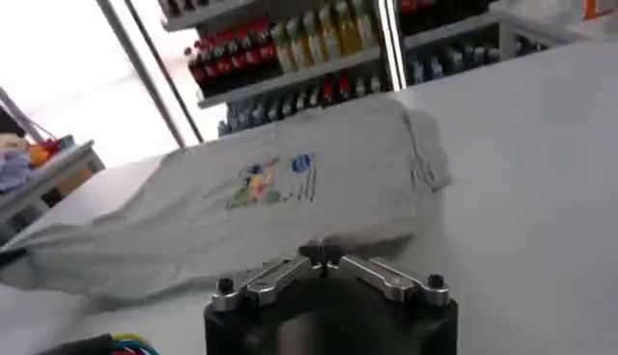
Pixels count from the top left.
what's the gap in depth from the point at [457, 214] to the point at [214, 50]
108.5 cm.
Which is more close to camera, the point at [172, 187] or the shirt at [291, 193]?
The shirt at [291, 193].
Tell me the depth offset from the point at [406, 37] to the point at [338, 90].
23.4 cm.
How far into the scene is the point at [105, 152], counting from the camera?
261.9 cm.
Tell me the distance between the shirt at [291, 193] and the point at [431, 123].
25.0 cm.
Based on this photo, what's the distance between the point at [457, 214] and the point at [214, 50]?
138.6 cm.
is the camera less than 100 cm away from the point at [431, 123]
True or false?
True.
